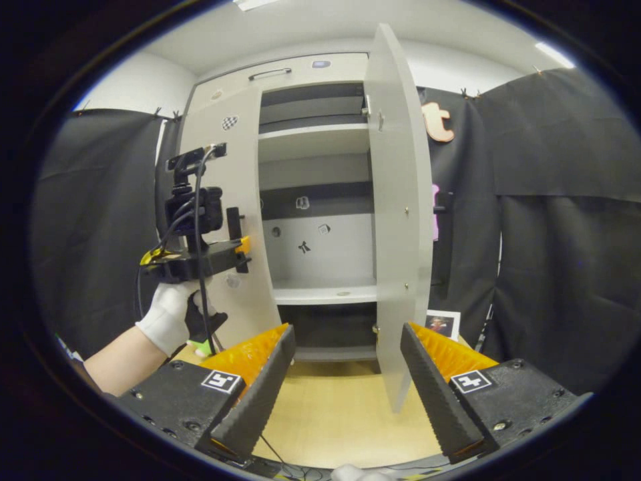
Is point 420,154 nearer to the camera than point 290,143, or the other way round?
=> Point 420,154 is in front.
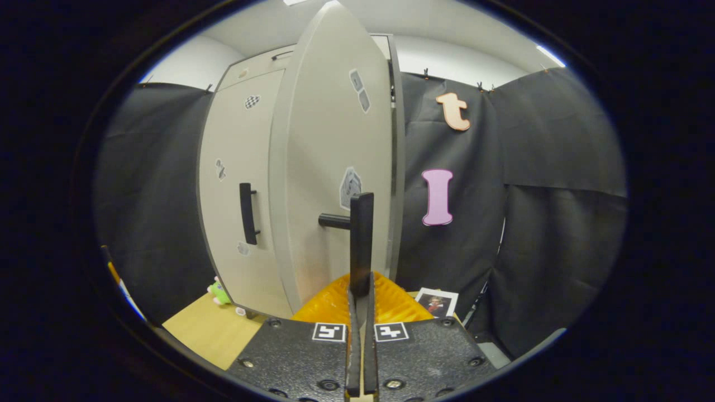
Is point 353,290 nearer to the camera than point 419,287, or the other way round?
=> Point 353,290 is in front.
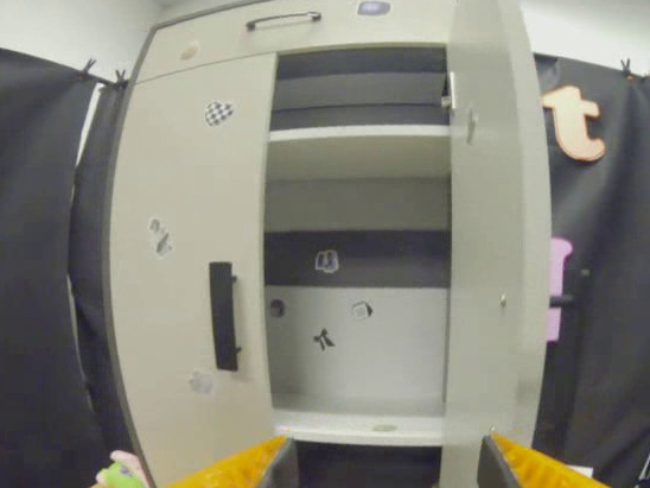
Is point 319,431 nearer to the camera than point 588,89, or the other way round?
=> Point 319,431 is in front.
